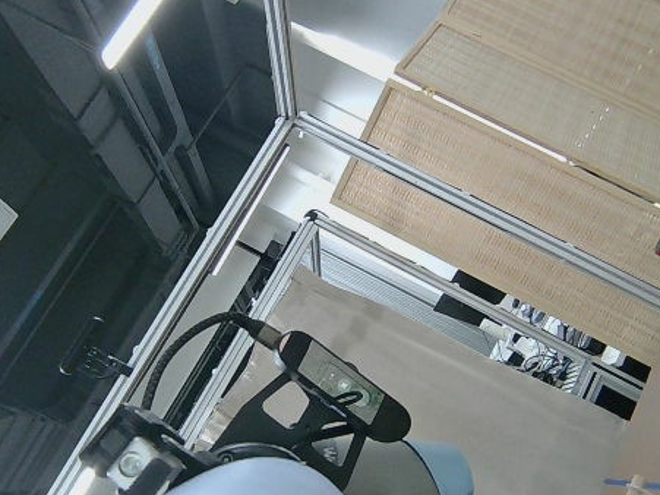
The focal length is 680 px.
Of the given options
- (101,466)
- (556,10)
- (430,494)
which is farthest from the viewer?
(556,10)

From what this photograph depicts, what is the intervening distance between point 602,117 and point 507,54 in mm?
328

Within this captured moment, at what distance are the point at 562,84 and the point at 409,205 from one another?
57.5 cm

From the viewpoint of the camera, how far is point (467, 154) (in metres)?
1.849

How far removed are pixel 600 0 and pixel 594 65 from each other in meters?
0.230

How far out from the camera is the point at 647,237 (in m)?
1.744

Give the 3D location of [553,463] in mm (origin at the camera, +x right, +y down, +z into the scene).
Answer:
(580, 559, 1721)

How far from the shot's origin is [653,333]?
175.8 centimetres

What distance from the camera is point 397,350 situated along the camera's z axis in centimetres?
185.1

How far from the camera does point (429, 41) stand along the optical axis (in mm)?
2015

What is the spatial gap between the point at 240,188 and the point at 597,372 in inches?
43.88

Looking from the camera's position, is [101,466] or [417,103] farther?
[417,103]

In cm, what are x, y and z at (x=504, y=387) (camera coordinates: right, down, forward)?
(46.9, 37.7, 180.1)

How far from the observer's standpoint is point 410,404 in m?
1.788

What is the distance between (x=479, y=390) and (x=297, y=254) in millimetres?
640

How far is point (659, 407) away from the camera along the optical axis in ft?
4.020

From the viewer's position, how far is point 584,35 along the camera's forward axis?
2.014m

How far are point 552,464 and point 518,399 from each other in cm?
18.5

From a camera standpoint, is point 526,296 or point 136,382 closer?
point 136,382

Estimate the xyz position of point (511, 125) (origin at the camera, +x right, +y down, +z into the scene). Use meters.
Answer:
(0.503, -0.338, 1.896)

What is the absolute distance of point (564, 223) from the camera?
5.809 ft

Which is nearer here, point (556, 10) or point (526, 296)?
point (526, 296)

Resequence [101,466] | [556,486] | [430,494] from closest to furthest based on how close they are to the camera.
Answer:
[101,466]
[430,494]
[556,486]
